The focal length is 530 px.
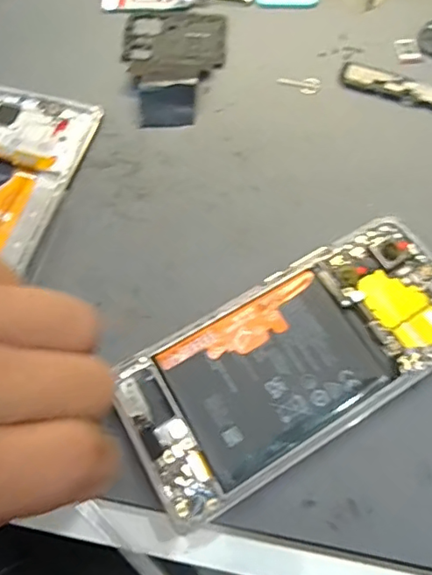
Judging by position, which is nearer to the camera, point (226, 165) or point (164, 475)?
point (164, 475)

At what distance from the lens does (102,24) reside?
33.1cm

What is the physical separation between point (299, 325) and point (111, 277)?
0.301 ft

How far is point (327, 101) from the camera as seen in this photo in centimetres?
29.7

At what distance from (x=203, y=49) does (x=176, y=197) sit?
107 mm

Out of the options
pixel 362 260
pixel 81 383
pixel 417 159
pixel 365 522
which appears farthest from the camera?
pixel 417 159

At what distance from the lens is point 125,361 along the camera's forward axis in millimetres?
236

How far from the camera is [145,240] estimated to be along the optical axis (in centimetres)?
26.4

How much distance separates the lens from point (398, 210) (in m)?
0.259

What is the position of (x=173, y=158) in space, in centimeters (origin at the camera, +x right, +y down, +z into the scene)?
(-2.3, -7.0, 28.3)

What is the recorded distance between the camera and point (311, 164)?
0.915 ft

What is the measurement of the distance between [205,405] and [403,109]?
199 millimetres

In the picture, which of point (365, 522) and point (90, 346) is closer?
point (90, 346)

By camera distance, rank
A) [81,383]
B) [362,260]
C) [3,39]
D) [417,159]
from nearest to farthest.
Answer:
[81,383] → [362,260] → [417,159] → [3,39]

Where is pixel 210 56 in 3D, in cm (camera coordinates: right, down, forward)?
(-0.3, -14.0, 30.9)

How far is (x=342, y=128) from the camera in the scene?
0.946 feet

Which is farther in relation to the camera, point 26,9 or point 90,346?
point 26,9

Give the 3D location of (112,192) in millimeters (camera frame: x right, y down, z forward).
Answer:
(-54, -50, 275)

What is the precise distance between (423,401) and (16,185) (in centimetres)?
22.3

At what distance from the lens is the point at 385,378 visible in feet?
0.743

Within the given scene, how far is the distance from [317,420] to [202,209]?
0.384ft

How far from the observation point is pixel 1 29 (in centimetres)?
33.3

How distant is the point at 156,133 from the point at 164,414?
6.03 inches
